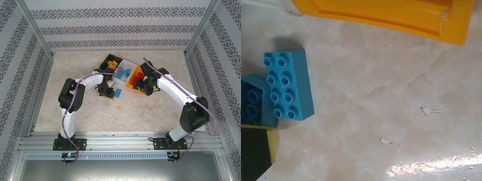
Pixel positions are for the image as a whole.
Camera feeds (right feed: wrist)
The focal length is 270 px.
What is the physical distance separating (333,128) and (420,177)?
0.313 ft

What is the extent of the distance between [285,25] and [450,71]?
0.506ft

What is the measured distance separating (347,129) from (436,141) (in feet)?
0.279

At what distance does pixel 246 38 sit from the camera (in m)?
0.280

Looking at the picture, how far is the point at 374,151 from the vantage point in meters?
0.247

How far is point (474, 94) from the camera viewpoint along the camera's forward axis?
19.2 centimetres

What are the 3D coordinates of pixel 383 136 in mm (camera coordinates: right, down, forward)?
(20, 42, 238)

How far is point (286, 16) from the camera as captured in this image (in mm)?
251

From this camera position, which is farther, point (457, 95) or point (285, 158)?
point (285, 158)

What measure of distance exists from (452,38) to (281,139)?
219 mm

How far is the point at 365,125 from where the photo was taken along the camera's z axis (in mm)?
244

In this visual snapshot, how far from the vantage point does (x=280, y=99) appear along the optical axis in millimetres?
255

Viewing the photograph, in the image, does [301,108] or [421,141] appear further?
[301,108]

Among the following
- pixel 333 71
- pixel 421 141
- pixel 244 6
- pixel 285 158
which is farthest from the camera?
pixel 285 158

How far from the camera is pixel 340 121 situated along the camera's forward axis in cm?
25.5

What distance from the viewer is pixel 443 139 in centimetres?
21.2

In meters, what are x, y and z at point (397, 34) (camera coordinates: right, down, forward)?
(0.028, -0.044, 0.208)
